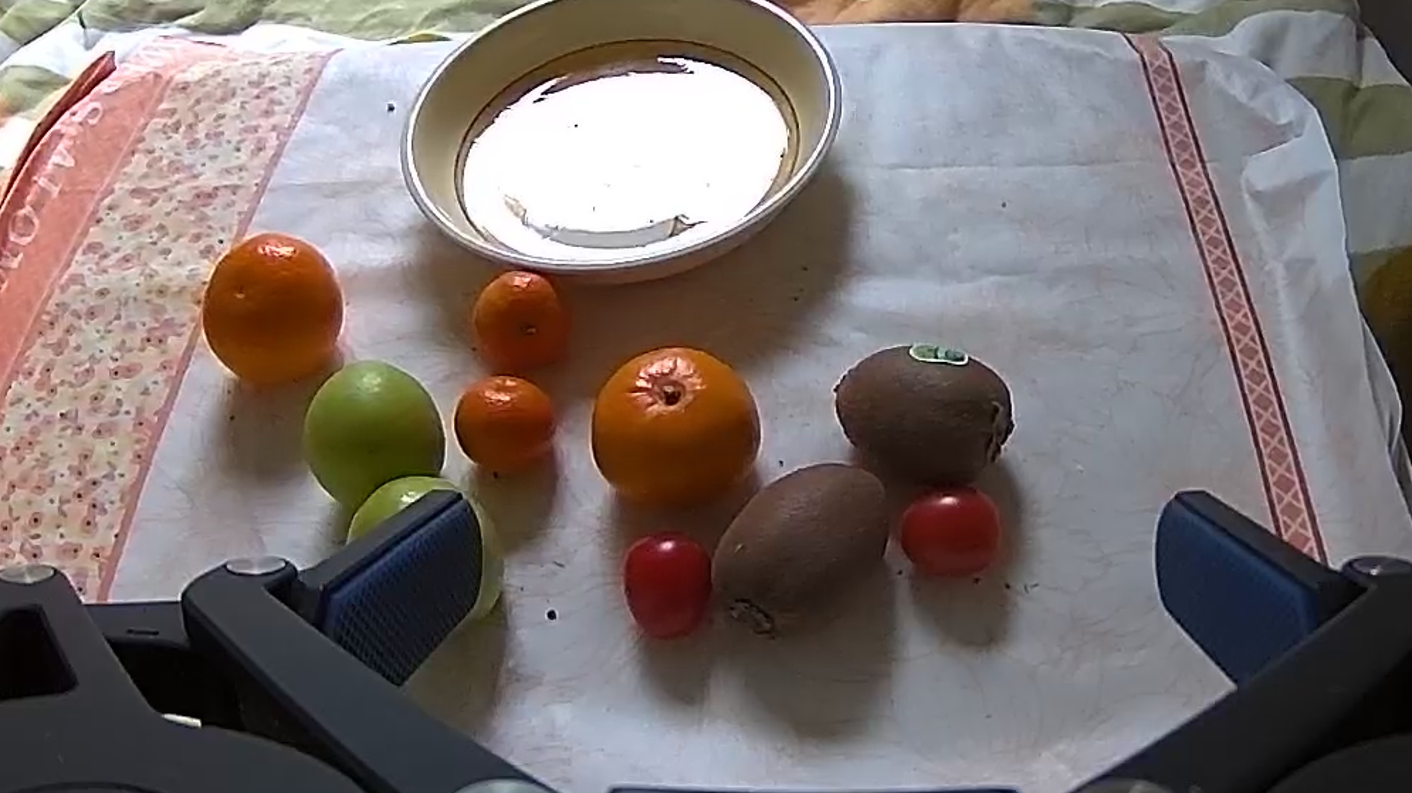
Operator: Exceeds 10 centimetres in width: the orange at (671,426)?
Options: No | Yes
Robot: No
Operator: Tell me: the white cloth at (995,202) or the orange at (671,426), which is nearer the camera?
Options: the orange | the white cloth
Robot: the orange
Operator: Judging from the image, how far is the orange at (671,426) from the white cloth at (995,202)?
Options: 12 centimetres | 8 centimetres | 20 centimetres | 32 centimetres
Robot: 20 centimetres
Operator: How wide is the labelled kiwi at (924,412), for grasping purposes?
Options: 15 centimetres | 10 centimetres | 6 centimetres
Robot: 6 centimetres
